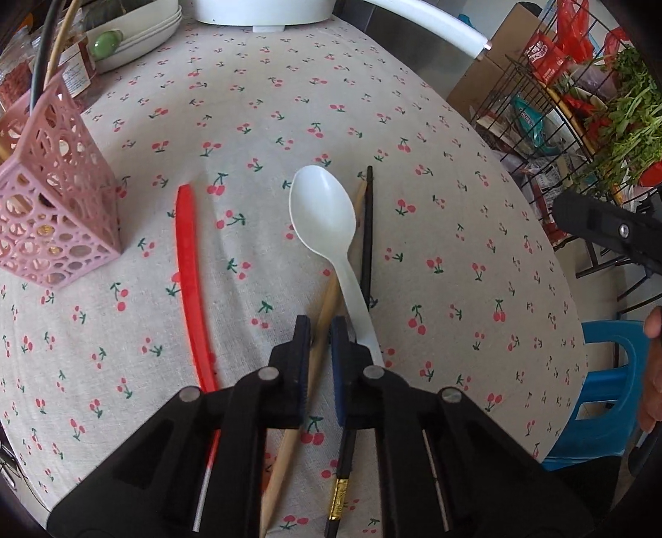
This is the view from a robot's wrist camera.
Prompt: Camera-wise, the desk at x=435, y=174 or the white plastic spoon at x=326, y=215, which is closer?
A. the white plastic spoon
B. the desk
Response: A. the white plastic spoon

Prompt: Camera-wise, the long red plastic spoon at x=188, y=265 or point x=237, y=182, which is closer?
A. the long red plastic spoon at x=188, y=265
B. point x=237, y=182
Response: A. the long red plastic spoon at x=188, y=265

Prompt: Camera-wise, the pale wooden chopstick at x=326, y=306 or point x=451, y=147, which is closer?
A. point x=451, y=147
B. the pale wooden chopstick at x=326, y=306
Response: B. the pale wooden chopstick at x=326, y=306

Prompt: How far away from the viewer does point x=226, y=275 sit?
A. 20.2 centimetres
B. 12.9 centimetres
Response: B. 12.9 centimetres

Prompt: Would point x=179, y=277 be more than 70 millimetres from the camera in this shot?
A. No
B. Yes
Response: B. Yes

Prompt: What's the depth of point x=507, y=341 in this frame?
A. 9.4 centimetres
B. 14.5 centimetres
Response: B. 14.5 centimetres

